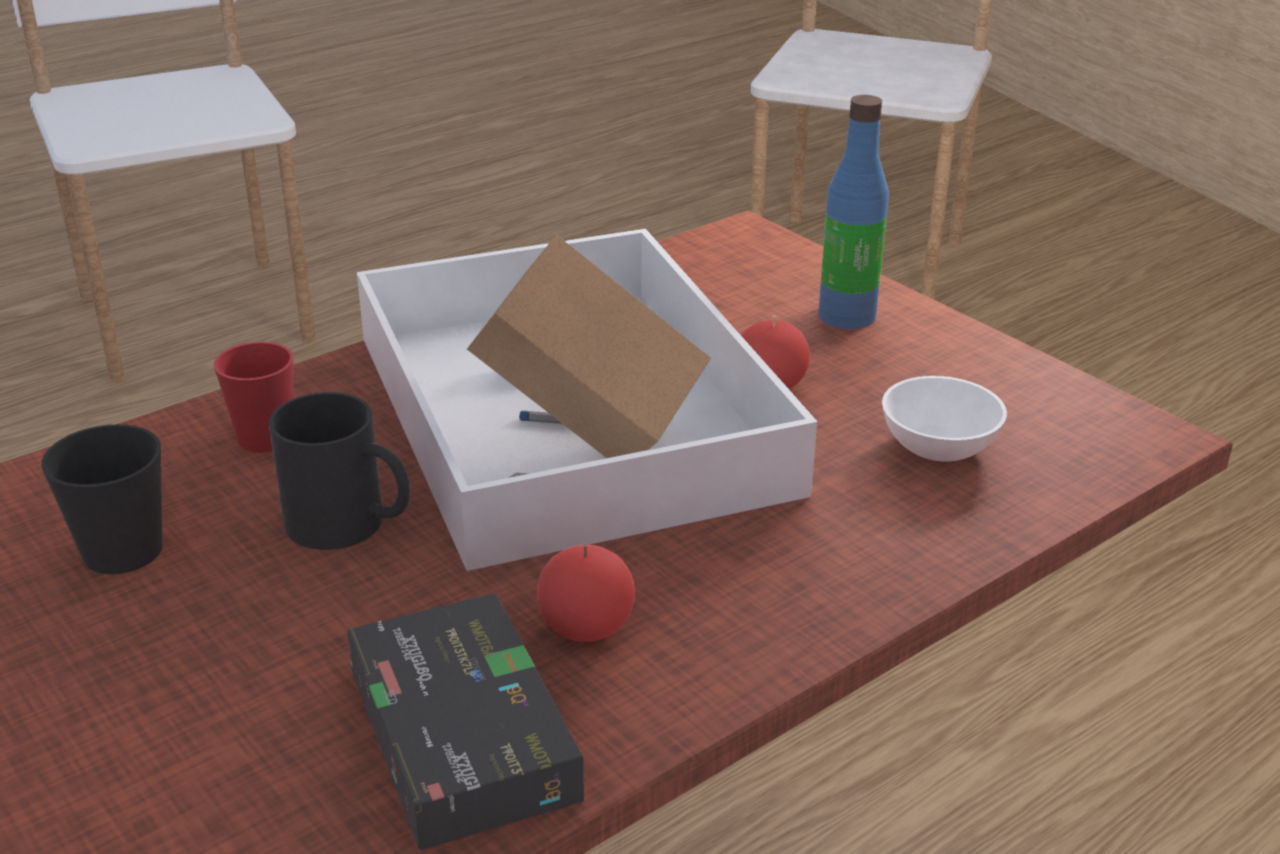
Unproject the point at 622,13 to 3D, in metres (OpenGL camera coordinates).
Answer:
(-0.058, 1.379, -4.981)

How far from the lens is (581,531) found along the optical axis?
3.924ft

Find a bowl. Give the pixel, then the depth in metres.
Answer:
[943, 416], 1.356 metres

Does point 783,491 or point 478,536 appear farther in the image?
point 783,491

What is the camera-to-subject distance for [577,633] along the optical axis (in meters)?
1.08

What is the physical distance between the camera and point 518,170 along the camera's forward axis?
12.560ft

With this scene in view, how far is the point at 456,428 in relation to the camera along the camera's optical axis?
1347 millimetres

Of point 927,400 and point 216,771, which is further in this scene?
point 927,400

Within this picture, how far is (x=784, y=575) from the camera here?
1.17 meters

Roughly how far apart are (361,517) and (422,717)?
26.2 centimetres

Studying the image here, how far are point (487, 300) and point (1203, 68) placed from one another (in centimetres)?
271.4

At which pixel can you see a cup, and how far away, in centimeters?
[113, 509], 112.8 centimeters

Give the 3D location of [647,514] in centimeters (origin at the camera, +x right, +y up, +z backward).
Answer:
(0.6, -7.1, -121.1)

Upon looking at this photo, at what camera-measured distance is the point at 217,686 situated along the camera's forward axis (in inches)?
41.74

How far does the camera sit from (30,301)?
3.20 m

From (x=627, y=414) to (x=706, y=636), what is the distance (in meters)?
0.21

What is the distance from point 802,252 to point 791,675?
0.71 m

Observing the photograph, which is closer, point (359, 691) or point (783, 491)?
point (359, 691)

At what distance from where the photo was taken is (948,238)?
349.7 cm
